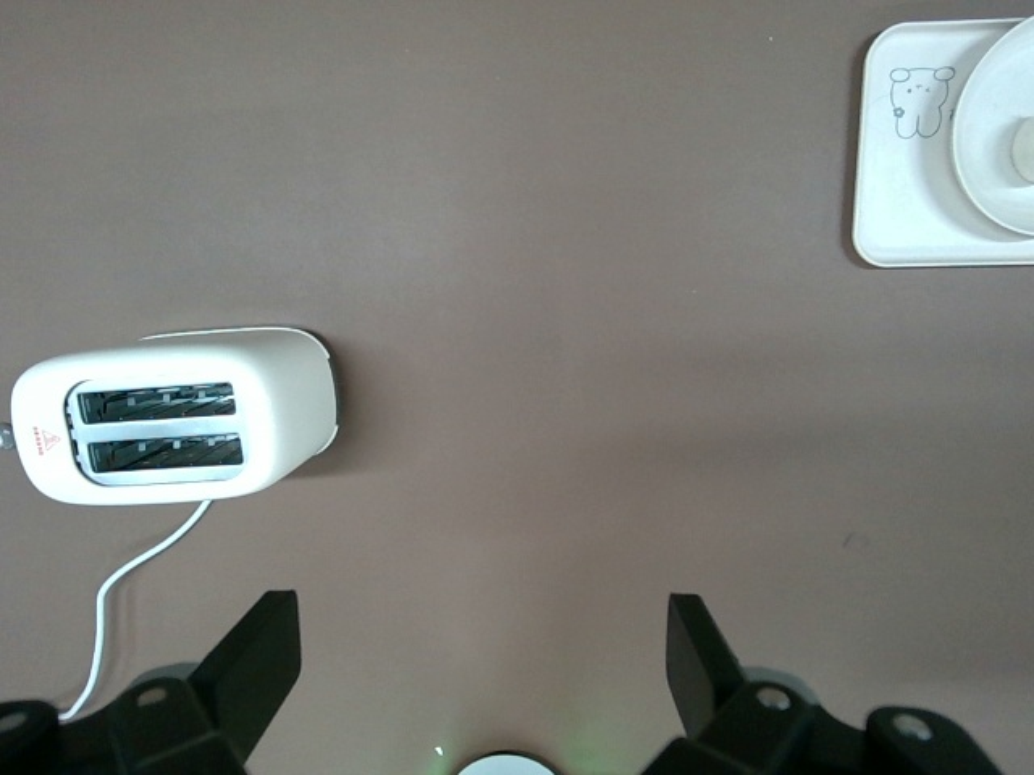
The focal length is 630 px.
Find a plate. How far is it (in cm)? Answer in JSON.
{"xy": [989, 97], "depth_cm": 58.8}
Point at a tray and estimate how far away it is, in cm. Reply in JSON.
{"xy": [905, 178], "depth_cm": 60.1}
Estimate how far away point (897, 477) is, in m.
0.656
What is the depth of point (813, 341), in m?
0.634
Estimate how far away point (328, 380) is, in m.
0.626
